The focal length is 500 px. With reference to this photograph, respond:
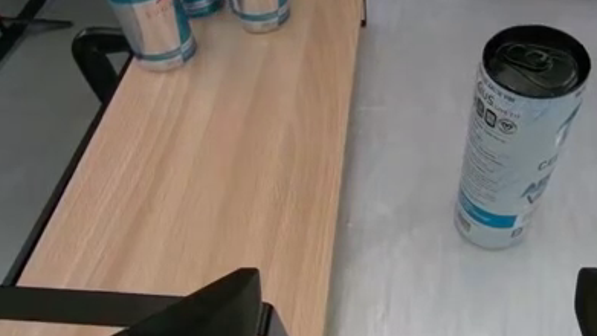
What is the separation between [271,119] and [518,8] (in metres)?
0.318

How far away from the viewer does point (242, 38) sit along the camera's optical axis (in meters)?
0.460

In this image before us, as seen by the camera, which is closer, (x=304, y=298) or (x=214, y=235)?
(x=304, y=298)

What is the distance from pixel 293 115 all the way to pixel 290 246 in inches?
4.62

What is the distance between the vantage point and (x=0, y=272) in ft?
4.644

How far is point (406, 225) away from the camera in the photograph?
1.206ft

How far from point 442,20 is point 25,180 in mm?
1483

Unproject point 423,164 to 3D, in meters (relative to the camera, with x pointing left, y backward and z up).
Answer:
(-0.105, -0.403, 0.003)

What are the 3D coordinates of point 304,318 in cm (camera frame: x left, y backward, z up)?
(-0.4, -28.3, -8.7)

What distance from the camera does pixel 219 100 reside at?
0.410 meters

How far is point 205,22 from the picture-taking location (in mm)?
481

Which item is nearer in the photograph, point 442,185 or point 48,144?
point 442,185

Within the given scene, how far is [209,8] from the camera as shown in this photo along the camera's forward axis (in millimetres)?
479

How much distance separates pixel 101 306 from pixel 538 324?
27.1 centimetres

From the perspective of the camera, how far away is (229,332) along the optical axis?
0.296 feet

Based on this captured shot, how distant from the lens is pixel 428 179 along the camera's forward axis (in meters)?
0.392

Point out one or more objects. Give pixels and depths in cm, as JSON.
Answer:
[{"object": "black-topped can", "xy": [519, 136], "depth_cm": 24.9}]

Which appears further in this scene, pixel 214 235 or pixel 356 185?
pixel 356 185
